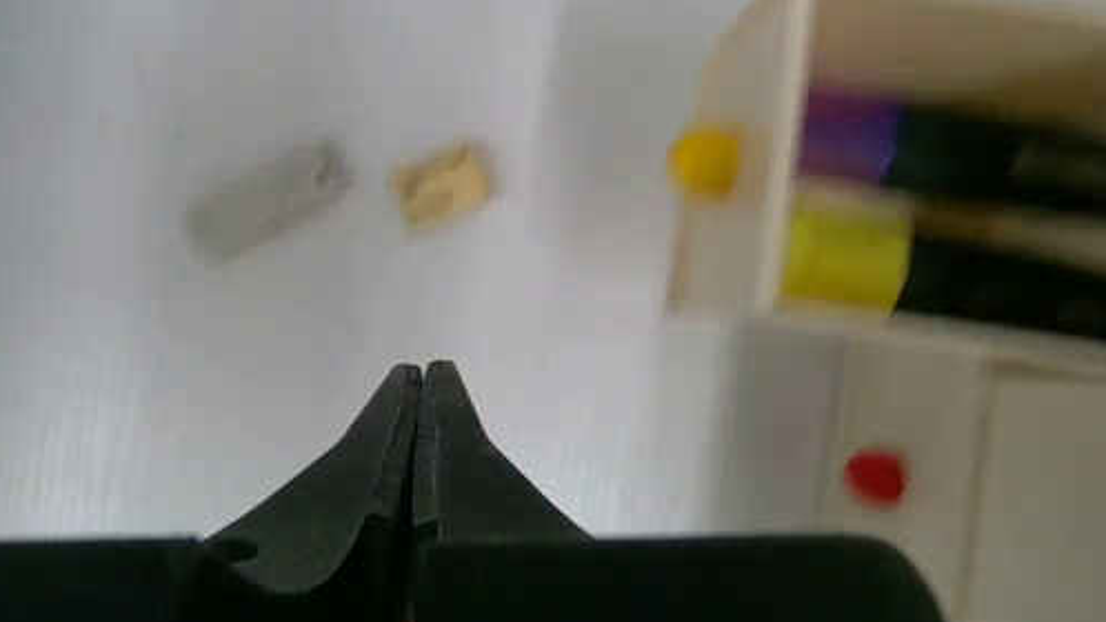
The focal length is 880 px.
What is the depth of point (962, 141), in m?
0.228
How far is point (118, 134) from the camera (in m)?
0.321
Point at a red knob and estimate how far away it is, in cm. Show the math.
Location: (876, 476)
Opposite edges: (845, 477), (907, 477)
Apparent size = 907 - 845 = 62 px
Real size ≈ 1.9 cm
Distance from the camera = focal length * real size / apparent size = 880 * 1.9 / 62 = 27.0 cm
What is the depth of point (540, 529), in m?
0.079
